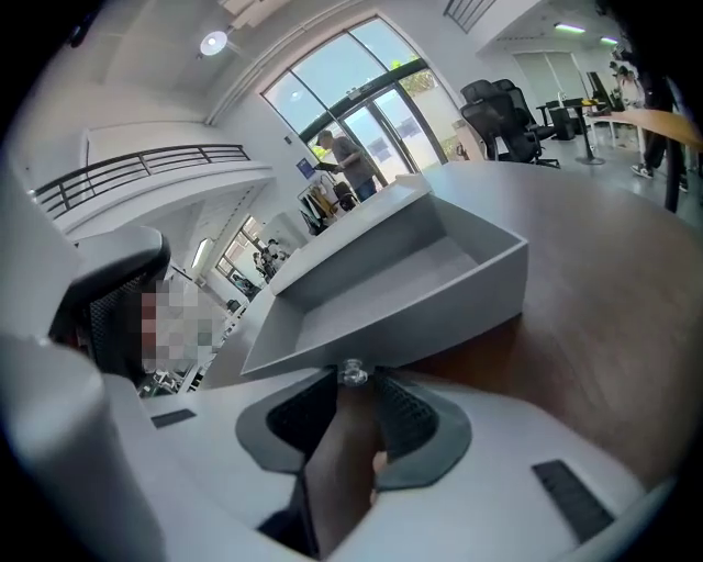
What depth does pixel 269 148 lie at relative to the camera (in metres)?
3.10

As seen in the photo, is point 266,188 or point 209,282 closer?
point 266,188

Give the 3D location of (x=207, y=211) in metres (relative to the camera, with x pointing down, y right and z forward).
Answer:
(-1.598, -3.196, 2.696)

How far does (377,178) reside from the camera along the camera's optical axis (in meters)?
3.70

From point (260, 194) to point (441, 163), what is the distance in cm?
469.8

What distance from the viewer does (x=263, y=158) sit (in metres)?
3.23

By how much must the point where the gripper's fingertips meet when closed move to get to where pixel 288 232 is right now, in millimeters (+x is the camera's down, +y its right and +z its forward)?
(-1436, -1731, 3932)

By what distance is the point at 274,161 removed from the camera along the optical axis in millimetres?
3296

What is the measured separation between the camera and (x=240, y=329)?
2.251 ft

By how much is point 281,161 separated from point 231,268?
438.9cm

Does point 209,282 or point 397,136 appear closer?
point 397,136

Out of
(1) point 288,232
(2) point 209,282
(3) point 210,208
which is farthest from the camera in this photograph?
(2) point 209,282

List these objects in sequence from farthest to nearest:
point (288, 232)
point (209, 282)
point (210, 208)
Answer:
point (209, 282) → point (288, 232) → point (210, 208)

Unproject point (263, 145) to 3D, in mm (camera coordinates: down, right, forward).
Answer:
(-3447, -2263, 3047)

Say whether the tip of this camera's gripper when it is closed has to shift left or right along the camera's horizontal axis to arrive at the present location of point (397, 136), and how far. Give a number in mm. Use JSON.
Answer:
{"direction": "right", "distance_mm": 992}

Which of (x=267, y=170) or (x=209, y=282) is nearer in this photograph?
(x=267, y=170)

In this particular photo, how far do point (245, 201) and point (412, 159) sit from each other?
449.9 centimetres

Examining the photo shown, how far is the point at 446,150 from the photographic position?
118.52 inches

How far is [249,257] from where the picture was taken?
520.0 cm

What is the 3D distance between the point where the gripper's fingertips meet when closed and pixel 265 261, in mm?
4137

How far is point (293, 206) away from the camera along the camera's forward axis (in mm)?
3965

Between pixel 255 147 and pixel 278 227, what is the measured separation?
2209 millimetres

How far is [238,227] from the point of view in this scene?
176.58 inches

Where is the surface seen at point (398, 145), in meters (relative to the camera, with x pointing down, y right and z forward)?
(-3.313, 1.024, 3.171)

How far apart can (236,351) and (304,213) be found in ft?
12.98

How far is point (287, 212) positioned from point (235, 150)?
2.11 metres
